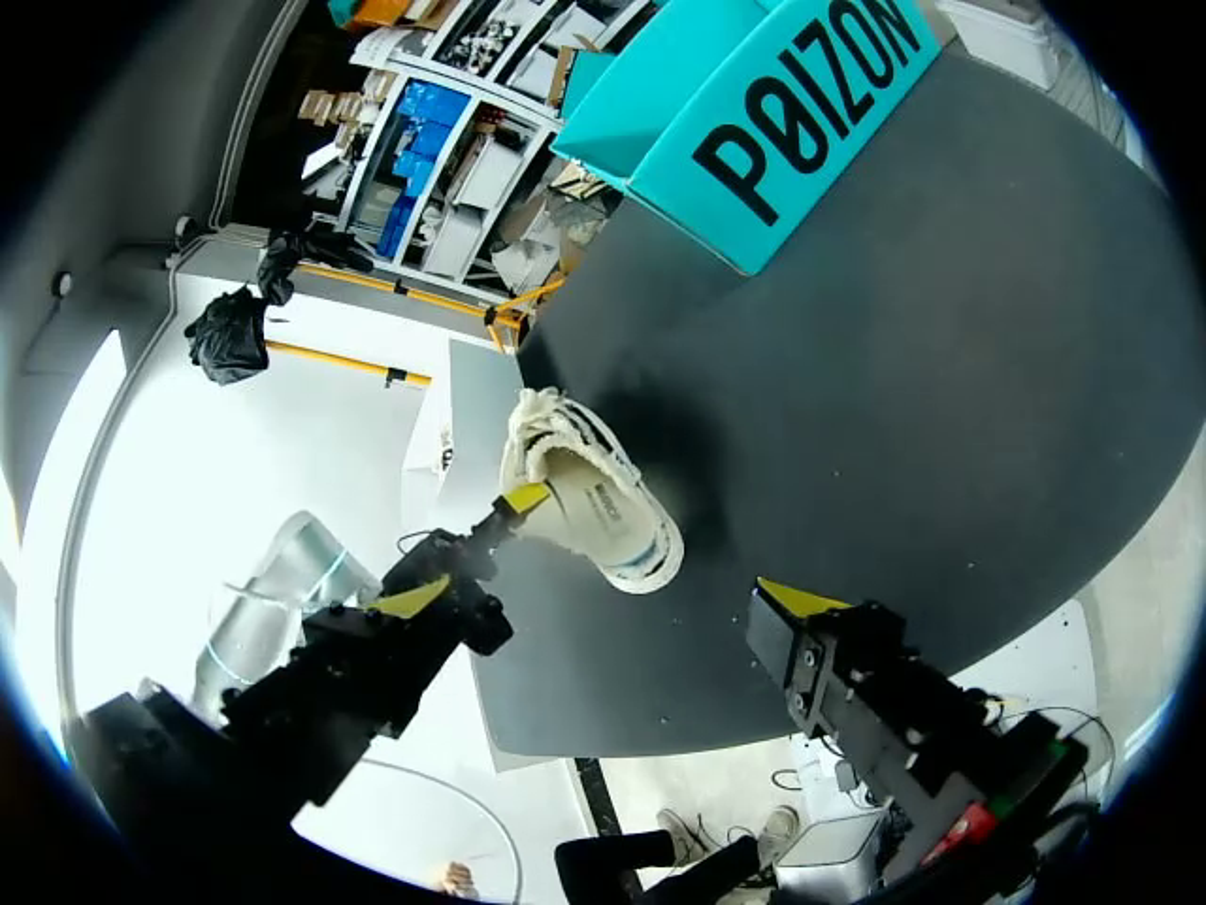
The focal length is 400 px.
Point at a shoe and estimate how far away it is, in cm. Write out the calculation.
Pixel: (605, 517)
Edge pixels: (516, 409), (643, 593)
Apparent span = √((643 - 516)² + (593 - 409)²) = 224 px
Real span ≈ 19.8 cm
Distance from the camera = focal length × real span / apparent span = 400 × 19.8 / 224 = 35.4 cm
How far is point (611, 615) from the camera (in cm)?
40.1
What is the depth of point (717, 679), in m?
0.28
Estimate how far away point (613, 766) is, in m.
1.31
